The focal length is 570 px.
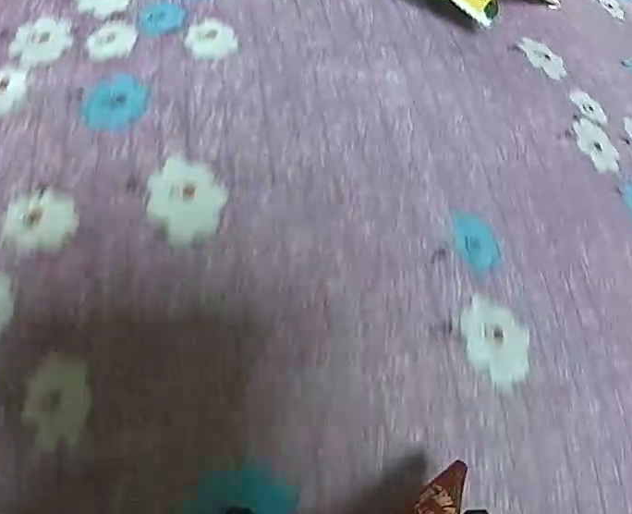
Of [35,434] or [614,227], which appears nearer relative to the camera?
[35,434]

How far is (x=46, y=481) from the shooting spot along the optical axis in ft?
0.363

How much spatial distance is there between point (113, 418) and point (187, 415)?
1.8cm

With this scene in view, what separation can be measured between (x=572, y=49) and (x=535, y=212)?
0.117 metres

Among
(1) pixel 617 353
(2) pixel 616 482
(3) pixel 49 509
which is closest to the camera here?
(3) pixel 49 509

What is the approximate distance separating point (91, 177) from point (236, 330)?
0.061 m

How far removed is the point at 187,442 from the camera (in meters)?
0.122

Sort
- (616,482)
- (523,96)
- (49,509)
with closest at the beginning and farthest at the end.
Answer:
(49,509) < (616,482) < (523,96)

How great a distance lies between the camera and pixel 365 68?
196 mm

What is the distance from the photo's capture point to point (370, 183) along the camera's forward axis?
0.170 meters

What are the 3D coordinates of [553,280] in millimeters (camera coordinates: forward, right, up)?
(169, 75, -5)

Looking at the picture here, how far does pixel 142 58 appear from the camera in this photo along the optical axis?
0.176 metres

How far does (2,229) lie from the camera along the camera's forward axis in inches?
5.38

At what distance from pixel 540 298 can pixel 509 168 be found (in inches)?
1.96

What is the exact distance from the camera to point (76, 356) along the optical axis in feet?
0.414

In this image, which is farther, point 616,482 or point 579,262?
point 579,262

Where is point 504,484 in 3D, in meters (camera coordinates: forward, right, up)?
(0.133, 0.049, -0.058)

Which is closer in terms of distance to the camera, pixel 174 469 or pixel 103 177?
pixel 174 469

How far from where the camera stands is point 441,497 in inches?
3.99

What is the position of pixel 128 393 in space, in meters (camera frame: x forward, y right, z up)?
(0.125, -0.044, -0.030)

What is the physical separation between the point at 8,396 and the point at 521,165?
17.4 centimetres

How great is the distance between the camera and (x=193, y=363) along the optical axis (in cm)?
13.2

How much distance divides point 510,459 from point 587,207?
0.335 ft
